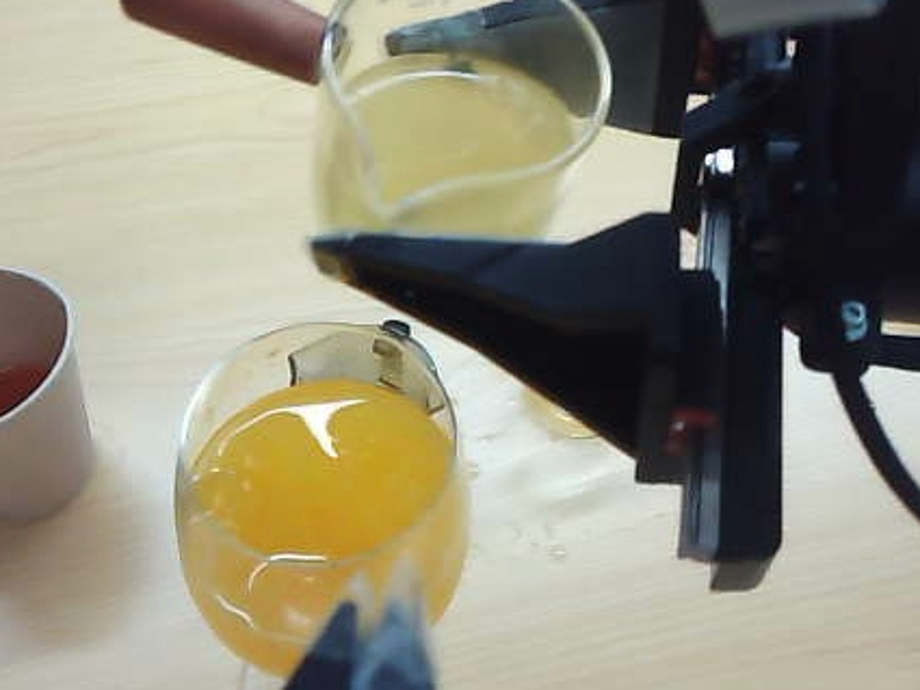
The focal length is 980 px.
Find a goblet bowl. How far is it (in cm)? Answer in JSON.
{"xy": [317, 489], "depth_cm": 23.9}
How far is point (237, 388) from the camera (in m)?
0.247
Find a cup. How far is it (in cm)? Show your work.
Location: (453, 109)
Opposite edges: (318, 86), (610, 100)
Span in the image = sqrt((610 - 318)^2 + (100 - 86)^2) = 292 px
Actual span ≈ 5.9 cm
Depth = focal length * actual span / span in the image = 980 * 5.9 / 292 = 19.8 cm
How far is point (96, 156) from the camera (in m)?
0.552
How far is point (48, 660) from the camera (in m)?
0.384
